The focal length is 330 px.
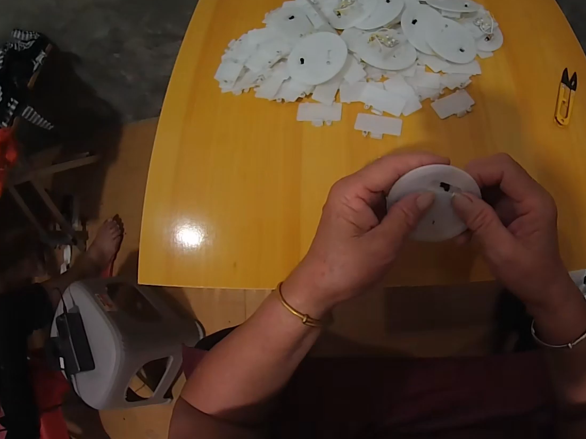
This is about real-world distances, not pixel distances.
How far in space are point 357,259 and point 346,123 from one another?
18.5 centimetres

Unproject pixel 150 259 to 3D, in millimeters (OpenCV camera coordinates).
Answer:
(-169, 46, 358)

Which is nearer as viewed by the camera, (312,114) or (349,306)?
(312,114)

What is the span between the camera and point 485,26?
29.5 cm

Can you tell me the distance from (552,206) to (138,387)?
1.121 meters

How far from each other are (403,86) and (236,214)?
0.225 metres

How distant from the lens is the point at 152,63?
0.808m

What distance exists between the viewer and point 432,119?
309 mm

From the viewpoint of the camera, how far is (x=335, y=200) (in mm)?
207

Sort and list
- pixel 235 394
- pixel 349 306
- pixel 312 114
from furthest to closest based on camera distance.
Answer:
pixel 349 306 → pixel 312 114 → pixel 235 394

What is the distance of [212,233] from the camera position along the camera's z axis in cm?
34.2

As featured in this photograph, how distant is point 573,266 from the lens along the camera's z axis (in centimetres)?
24.1

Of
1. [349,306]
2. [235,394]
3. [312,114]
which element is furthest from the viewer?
[349,306]

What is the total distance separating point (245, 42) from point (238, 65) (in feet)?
0.124

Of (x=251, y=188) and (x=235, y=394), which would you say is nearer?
(x=235, y=394)

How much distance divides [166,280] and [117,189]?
0.934 metres

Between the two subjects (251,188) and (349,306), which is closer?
(251,188)

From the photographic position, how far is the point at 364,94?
12.95 inches

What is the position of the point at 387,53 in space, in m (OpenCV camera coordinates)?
(0.093, -0.175, 0.301)

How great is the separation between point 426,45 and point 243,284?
1.074 feet

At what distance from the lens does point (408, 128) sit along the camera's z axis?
0.312 meters

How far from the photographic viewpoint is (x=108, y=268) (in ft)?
3.167

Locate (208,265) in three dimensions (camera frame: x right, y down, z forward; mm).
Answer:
(-89, 48, 334)
